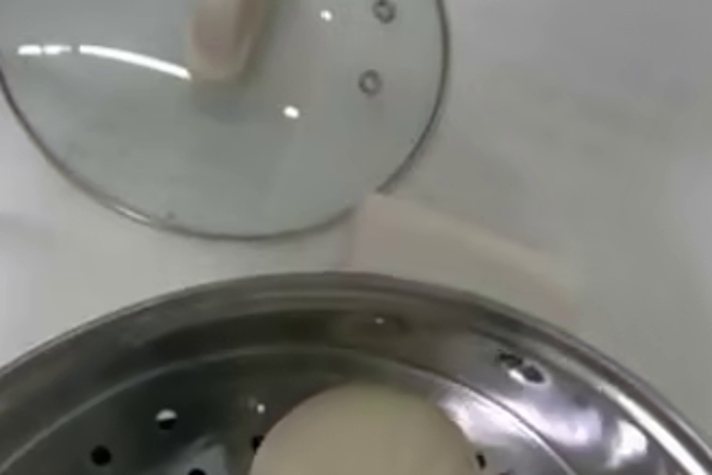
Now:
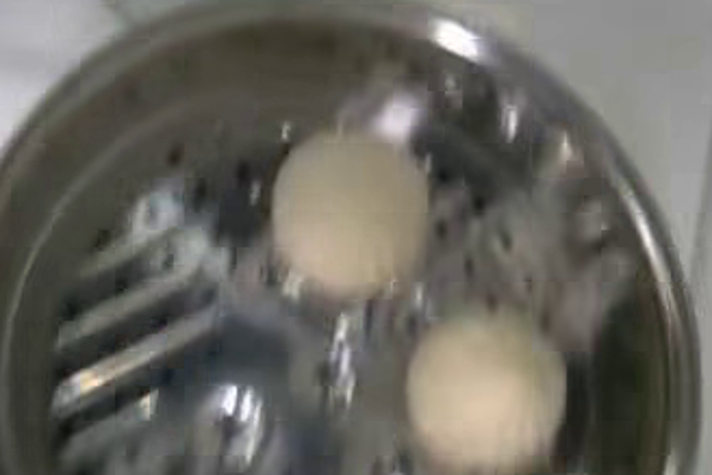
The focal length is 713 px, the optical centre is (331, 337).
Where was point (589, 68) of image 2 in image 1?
[636, 304]
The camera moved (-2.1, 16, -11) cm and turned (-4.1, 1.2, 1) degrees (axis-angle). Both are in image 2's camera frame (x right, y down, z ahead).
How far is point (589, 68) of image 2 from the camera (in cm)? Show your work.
Match in image 1: (636, 304)
Lens distortion: small
Corrected for the turn = (636, 304) rotated by (4.1, -1.2, -1) degrees = (619, 248)
Shift in y = 248 - 68 = 180 px
Pixels from centre = 248 - 337 = -89 px
Depth = (focal length * move down - pixels from centre * move ahead) / shift = (713 * 16 - (-89) * (-11)) / 180 = (11408 - 979) / 180 = 10429 / 180 = 57.9 cm
